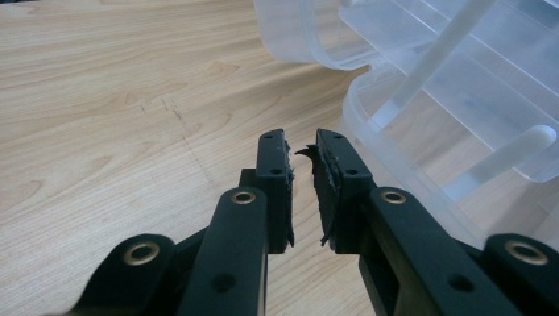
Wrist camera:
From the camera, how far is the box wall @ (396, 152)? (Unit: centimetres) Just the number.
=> 17.2
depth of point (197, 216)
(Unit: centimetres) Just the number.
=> 22.8
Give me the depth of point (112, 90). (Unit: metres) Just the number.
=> 0.282
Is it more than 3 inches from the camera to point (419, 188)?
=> yep
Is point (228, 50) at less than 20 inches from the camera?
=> yep
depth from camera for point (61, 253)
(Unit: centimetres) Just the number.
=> 19.5
